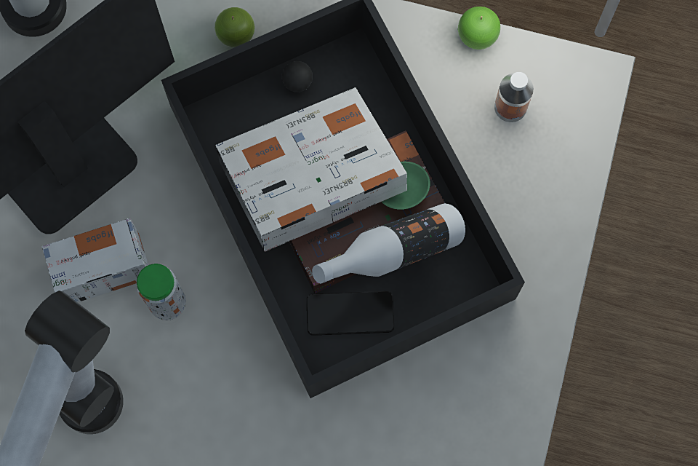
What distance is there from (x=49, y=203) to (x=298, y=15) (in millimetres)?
579

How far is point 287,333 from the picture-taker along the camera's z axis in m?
2.067

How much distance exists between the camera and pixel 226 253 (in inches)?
87.84

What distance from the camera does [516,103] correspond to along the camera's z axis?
2219 millimetres

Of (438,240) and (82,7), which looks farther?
(82,7)

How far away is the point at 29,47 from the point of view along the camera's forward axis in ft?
7.696

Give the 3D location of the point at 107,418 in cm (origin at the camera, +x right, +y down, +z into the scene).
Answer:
(-40.6, 31.1, 211.2)

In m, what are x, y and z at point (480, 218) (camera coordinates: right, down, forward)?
(0.224, -0.024, 2.127)

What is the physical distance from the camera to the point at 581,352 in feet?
9.725

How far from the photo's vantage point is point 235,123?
2299mm

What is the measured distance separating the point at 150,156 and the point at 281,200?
1.015 feet

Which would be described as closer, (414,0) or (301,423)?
(301,423)

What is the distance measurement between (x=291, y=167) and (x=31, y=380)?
604mm

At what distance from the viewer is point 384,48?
2.252m

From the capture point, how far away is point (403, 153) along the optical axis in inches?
87.72

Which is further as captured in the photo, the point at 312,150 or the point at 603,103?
the point at 603,103

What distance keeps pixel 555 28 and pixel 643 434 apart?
1.043 m
